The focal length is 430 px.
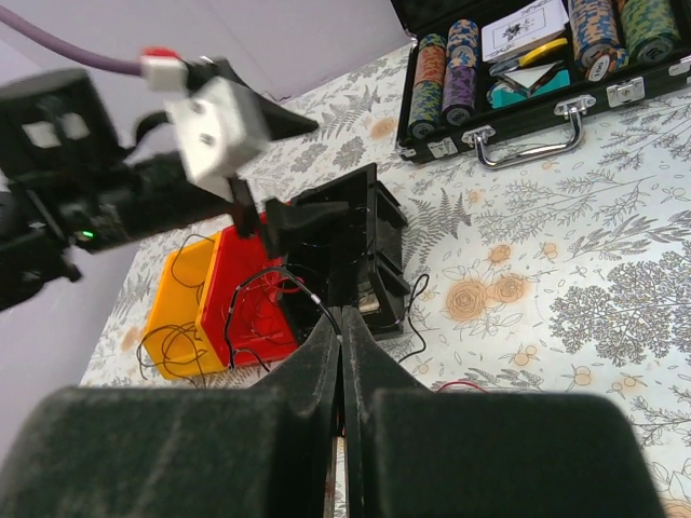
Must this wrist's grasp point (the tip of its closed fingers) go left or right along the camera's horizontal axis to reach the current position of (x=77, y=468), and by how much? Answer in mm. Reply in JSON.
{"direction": "left", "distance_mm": 18}

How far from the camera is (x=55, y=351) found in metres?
0.797

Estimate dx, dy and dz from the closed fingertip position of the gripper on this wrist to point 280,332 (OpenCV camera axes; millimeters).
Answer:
(-71, 57, 318)

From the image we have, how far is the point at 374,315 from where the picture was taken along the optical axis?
405 mm

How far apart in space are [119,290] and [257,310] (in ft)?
1.632

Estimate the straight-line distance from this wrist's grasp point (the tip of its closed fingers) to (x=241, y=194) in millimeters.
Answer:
171

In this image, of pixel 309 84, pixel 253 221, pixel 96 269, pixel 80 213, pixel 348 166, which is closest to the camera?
pixel 80 213

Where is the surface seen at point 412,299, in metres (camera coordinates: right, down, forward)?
(0.070, 0.037, 0.444)

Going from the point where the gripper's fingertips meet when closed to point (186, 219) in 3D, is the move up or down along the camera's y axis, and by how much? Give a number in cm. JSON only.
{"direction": "up", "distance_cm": 5.1}

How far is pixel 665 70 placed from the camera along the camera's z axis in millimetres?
366

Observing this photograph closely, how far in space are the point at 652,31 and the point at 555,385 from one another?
0.325m

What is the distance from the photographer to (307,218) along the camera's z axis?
0.336 metres

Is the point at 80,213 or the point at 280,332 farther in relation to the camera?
the point at 280,332

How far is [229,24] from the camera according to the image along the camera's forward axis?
2.373 feet

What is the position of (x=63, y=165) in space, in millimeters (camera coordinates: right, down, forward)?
(-174, -60, 258)

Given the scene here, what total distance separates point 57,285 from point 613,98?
3.080 ft

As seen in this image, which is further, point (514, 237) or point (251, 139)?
point (514, 237)

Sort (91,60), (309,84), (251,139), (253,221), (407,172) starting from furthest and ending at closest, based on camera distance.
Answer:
(309,84) → (407,172) → (253,221) → (91,60) → (251,139)

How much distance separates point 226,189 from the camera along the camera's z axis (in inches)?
10.92

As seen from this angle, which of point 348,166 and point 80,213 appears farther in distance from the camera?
point 348,166

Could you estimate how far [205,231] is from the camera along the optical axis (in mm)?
769

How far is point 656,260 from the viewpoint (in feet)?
1.079

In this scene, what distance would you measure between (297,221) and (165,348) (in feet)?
1.172

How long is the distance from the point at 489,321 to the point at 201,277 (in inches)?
17.36

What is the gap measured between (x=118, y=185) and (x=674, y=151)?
1.458 ft

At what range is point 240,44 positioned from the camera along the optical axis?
29.71 inches

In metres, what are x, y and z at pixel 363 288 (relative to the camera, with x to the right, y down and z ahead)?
(0.020, 0.028, 0.484)
